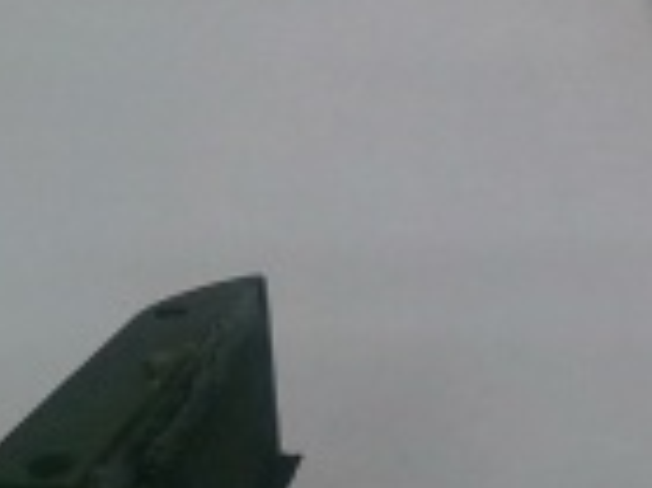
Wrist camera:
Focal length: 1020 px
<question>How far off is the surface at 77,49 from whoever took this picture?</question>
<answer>10.0 in.</answer>
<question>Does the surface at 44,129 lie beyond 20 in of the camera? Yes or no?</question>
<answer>No.</answer>
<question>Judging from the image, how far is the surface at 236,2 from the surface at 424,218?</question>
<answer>3.3 in.</answer>
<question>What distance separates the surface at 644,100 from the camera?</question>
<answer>9.5 in.</answer>
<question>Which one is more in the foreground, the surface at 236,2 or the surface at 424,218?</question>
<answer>The surface at 424,218.</answer>
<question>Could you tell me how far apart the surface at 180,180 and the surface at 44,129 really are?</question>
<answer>1.3 in.</answer>
